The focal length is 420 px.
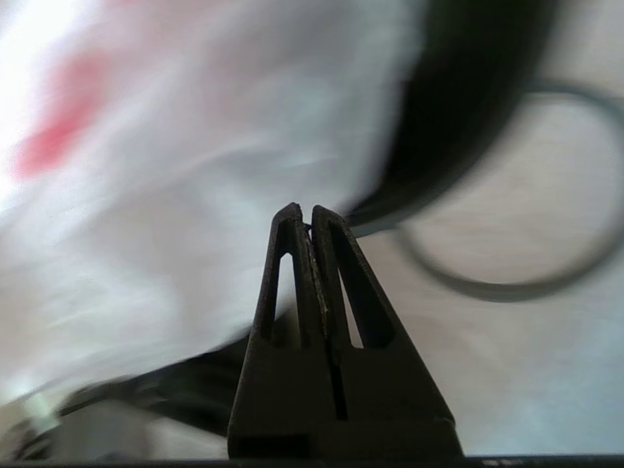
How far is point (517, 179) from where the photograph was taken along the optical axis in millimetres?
438

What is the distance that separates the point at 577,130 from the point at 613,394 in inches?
13.01

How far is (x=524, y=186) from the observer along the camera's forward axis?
440 mm

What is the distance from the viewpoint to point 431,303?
20.81 inches

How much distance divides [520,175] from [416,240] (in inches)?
4.95

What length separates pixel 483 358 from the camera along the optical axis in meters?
0.543

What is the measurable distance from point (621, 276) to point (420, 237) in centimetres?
21.0

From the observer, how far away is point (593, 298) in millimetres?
482

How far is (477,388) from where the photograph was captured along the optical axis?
1.791 feet

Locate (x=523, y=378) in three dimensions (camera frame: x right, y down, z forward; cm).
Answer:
(26.6, 18.2, 54.2)

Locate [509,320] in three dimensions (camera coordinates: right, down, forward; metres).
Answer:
(0.237, 0.104, 0.517)

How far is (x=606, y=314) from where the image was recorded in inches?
19.24

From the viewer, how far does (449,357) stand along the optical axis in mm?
554

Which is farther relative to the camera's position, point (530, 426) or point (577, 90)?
point (530, 426)

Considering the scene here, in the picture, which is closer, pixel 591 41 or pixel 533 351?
pixel 591 41

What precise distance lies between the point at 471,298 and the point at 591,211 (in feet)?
0.505

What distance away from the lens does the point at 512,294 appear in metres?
0.500

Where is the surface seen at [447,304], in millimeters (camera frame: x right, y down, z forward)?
(166, 87, 525)

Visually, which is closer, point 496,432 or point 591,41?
point 591,41

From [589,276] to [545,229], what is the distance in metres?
0.076

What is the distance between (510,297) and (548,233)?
89 millimetres
